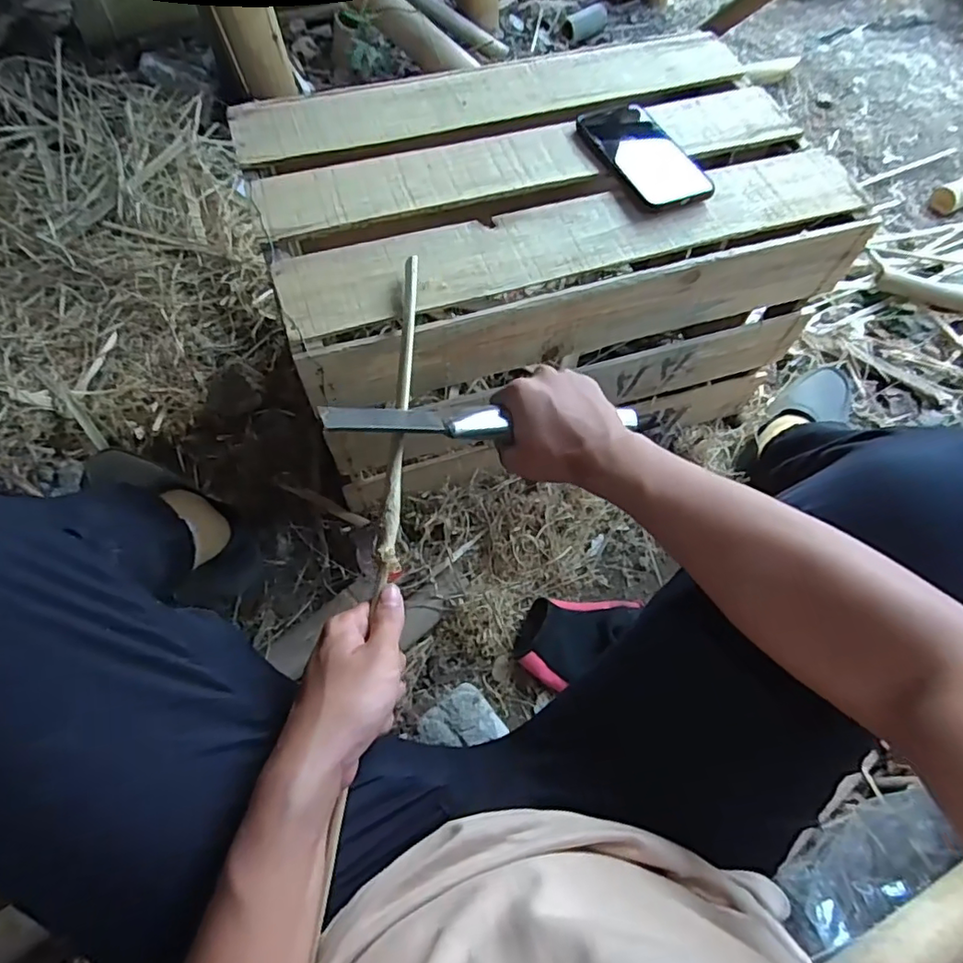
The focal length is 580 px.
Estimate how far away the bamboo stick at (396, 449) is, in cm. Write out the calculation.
Edges: (408, 259), (385, 587)
Real size across the line of sight: about 26.0 cm
Size in the image = sqrt((408 - 385)^2 + (587 - 259)^2) = 329 px
Depth = focal length * real size / size in the image = 580 * 26.0 / 329 = 45.8 cm
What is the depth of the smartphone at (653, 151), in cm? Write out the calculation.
Edges: (599, 110), (688, 204)
Real size across the line of sight: about 13.4 cm
Size in the image = sqrt((688 - 599)^2 + (204 - 110)^2) = 129 px
Depth = focal length * real size / size in the image = 580 * 13.4 / 129 = 60.2 cm
